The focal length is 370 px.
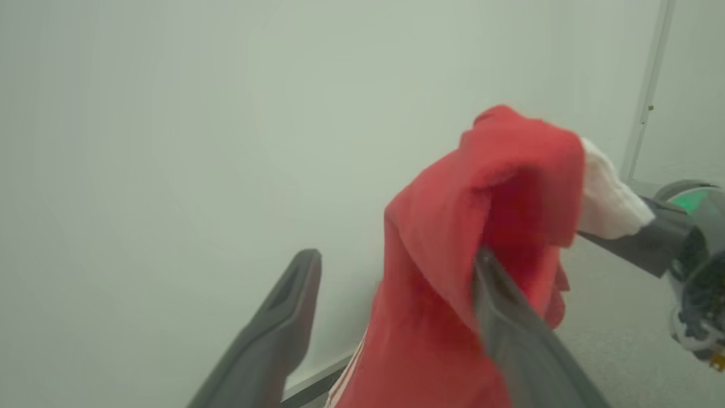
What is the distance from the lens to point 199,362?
0.604 metres

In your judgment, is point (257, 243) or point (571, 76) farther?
point (571, 76)

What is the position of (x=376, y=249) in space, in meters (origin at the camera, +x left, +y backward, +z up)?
(-0.033, -0.778, -0.097)

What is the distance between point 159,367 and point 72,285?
0.602 ft

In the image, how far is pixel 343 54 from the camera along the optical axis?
1.984 ft

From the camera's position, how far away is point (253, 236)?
0.601 meters

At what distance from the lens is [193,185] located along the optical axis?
0.526 metres

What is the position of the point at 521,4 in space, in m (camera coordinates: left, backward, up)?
(-0.361, -0.814, 0.455)

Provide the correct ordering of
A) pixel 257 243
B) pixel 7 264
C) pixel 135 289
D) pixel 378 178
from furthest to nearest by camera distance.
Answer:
pixel 378 178
pixel 257 243
pixel 135 289
pixel 7 264

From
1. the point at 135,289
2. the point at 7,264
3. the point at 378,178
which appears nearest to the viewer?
the point at 7,264

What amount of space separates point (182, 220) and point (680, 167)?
4.678ft

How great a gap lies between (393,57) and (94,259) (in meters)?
0.543

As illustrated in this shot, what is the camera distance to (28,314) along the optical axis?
0.448m

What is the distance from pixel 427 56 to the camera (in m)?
0.703

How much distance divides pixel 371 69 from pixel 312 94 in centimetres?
12.2

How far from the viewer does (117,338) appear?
1.700 feet

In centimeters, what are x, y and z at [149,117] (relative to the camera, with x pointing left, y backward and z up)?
(25.8, -47.4, 10.5)

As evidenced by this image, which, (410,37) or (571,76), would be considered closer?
(410,37)

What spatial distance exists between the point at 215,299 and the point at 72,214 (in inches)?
8.83

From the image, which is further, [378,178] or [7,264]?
[378,178]

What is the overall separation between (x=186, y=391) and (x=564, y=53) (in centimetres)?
119.8

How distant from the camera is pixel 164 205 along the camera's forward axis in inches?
20.14

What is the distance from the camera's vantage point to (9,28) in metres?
0.379
